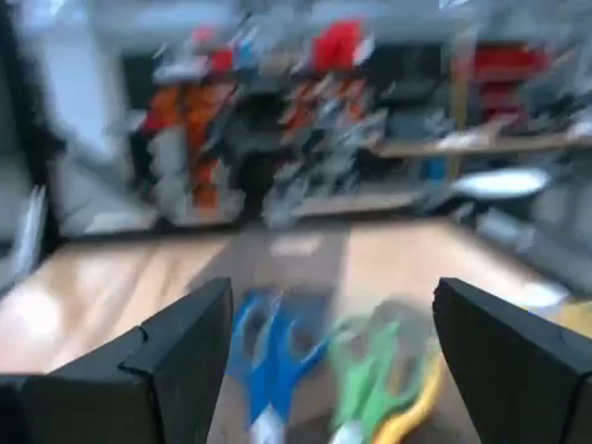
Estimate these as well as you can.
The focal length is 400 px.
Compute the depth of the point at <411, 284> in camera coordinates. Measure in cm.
Approximately 53.5 cm.
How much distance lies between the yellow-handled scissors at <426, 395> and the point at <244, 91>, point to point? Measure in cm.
50.3 cm or so.
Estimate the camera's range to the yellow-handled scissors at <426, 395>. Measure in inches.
10.9 in or so.
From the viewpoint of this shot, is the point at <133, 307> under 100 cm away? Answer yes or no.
yes
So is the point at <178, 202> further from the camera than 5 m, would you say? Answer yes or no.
no
